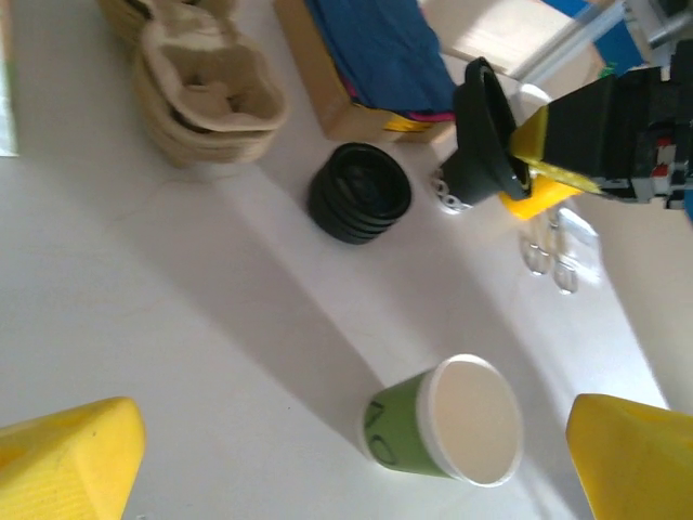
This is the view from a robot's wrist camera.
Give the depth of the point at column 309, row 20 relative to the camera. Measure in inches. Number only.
18.1

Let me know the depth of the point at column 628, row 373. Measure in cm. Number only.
63.6

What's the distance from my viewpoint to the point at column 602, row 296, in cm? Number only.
68.4

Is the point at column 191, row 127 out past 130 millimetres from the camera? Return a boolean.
true

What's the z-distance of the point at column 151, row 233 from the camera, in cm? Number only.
33.4

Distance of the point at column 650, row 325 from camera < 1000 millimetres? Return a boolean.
true

